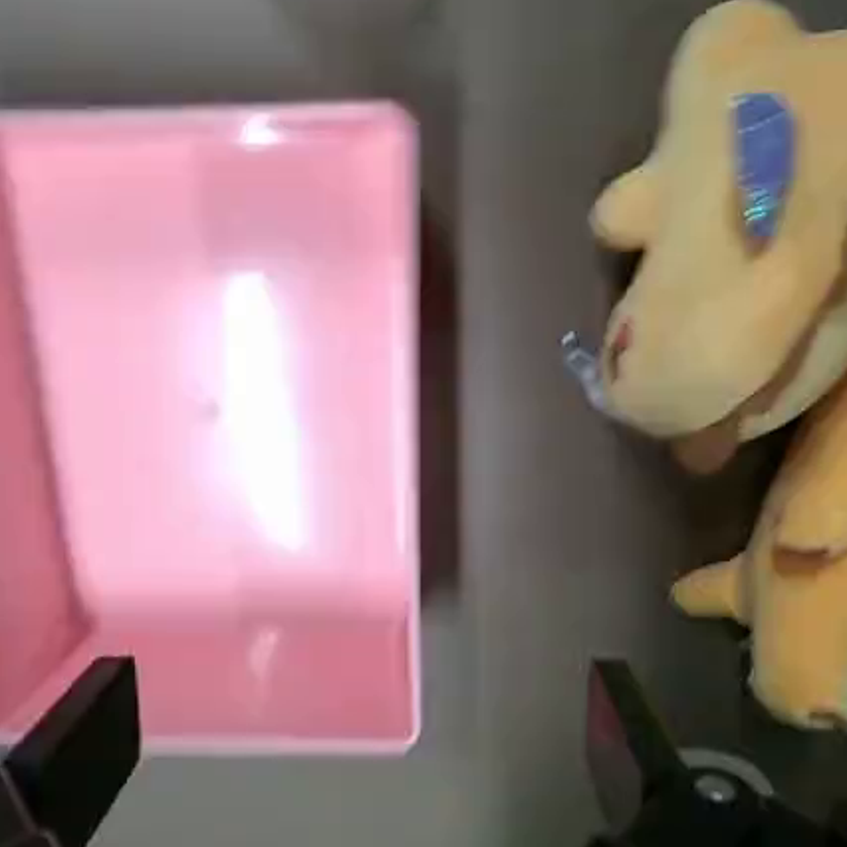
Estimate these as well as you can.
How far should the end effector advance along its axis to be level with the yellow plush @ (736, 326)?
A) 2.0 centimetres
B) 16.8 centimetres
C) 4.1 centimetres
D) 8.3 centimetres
B) 16.8 centimetres
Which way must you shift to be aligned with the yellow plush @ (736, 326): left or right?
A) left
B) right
B) right
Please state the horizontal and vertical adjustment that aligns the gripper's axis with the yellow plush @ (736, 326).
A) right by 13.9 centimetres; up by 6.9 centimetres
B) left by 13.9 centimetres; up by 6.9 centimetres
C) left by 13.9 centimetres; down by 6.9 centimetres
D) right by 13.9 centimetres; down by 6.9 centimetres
A) right by 13.9 centimetres; up by 6.9 centimetres
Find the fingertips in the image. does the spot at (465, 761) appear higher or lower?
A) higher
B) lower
B) lower
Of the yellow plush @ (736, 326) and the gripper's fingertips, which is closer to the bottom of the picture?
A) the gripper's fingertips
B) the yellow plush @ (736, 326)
A) the gripper's fingertips
